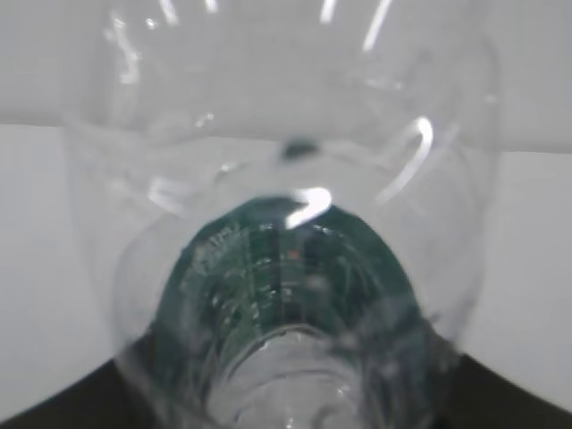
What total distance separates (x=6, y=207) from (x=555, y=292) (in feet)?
1.08

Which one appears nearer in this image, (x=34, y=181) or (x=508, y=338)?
(x=508, y=338)

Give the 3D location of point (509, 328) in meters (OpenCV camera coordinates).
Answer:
(0.109, 0.064, 0.217)

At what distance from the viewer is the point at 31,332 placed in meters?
0.20

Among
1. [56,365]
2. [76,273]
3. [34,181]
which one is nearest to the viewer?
[56,365]

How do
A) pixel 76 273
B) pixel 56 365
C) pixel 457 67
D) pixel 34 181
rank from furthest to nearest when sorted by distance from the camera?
pixel 457 67 → pixel 34 181 → pixel 76 273 → pixel 56 365

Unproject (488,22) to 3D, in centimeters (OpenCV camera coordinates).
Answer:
(16.2, -14.3, 35.9)

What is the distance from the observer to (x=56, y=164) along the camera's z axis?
32.9 cm

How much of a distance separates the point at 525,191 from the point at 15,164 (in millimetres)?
377

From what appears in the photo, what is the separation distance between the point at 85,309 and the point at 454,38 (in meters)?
0.34

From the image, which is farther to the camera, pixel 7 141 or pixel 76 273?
pixel 7 141

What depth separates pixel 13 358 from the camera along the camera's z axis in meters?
0.19

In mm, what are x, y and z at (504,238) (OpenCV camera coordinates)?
(137, 25, 280)

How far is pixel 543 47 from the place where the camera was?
1.219 ft

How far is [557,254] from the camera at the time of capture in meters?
0.27

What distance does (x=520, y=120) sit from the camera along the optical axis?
410 mm

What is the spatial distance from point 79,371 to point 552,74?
0.42 metres

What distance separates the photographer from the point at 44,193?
0.29 m

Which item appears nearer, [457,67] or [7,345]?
[7,345]

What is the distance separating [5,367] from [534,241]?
292 mm

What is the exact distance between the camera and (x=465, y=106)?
1.283 feet

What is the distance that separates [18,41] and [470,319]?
0.40m

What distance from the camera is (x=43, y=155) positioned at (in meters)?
0.34
